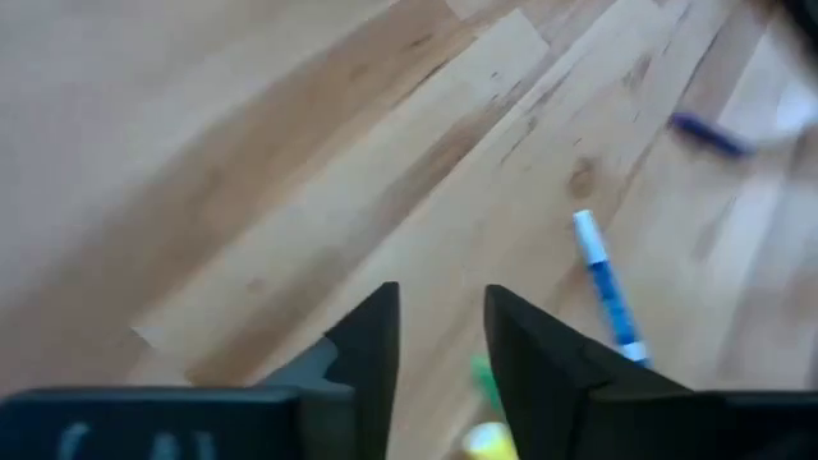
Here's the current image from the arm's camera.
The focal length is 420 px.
For a narrow frame that holds only half the photo, right or left, which half should go in so the blue marker at (626,334) is included?
a: left b: right
Answer:
b
Would the yellow marker at (487,441) have a smaller row number than the blue marker at (626,334) in an image array where row 0 is the top?
a: yes b: no
Answer:
b
Which direction would be a mistaken instruction for sliding from the blue marker at (626,334) over to the yellow marker at (487,441) in this image, right or left?
a: left b: right
Answer:
b
